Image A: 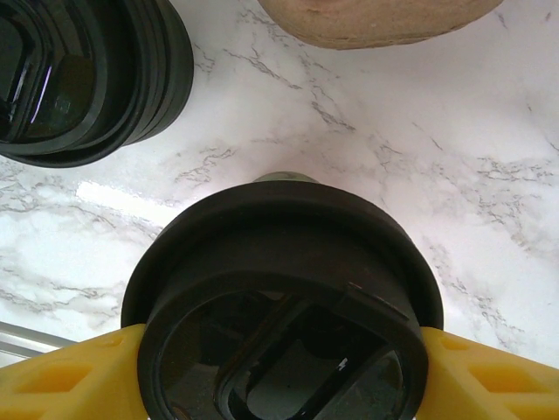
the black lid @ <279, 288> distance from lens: 6.7cm
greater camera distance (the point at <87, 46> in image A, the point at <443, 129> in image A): the point at <443, 129> in image A
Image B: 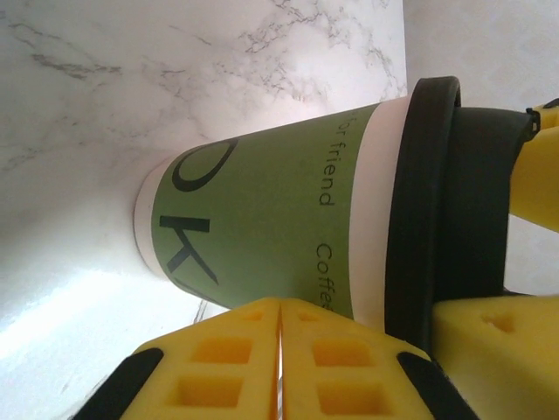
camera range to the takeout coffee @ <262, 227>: 9.1cm
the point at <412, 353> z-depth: 6.4cm
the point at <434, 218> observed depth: 6.6cm
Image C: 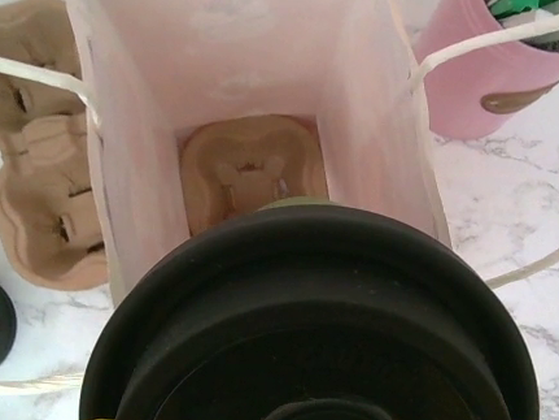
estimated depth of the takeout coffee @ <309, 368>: 7.7cm
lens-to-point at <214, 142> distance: 38.9cm
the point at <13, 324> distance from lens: 41.1cm
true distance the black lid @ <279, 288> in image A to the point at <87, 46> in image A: 10.3cm
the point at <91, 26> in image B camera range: 12.0cm
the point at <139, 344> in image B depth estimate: 14.2cm
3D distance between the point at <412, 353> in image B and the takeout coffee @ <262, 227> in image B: 4.6cm
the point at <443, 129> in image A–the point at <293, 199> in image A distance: 16.3cm
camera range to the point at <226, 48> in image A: 18.8cm
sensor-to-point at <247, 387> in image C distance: 7.8cm
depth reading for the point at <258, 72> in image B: 20.0cm
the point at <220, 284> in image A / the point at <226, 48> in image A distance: 16.0cm
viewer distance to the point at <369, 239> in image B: 7.3cm
